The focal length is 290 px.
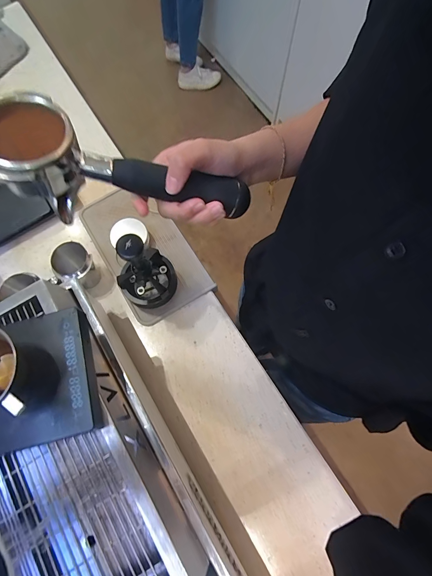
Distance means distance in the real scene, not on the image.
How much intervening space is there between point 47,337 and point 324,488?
0.40 m

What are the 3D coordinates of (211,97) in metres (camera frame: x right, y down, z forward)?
(-0.032, -0.944, 1.621)

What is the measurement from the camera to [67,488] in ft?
0.82

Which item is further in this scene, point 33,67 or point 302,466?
point 33,67

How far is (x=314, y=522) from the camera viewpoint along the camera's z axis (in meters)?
0.36

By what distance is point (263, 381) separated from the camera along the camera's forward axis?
0.44 metres

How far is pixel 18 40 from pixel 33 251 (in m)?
0.48

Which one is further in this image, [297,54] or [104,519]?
[297,54]

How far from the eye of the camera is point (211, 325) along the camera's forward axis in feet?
1.55

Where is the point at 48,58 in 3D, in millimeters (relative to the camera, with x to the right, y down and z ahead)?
(-371, -494, 689)

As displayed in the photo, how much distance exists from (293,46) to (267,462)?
1.38m

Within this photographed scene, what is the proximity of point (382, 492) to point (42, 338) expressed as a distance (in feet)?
3.94

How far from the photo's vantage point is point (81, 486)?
24.9 centimetres

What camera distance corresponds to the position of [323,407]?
463 millimetres

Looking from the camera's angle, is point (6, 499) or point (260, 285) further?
point (260, 285)

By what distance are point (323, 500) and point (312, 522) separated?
3.2 centimetres

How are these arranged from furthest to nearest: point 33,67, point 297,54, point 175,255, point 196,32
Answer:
point 196,32 > point 297,54 > point 33,67 > point 175,255

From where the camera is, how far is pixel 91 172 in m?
0.25

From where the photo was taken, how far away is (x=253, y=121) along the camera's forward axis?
1824 millimetres

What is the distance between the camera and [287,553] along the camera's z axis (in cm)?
34.7

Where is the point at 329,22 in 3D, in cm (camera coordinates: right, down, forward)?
(38.5, -89.7, 116.2)

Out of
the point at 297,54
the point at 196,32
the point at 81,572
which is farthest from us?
the point at 196,32

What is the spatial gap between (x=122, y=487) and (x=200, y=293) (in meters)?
0.30
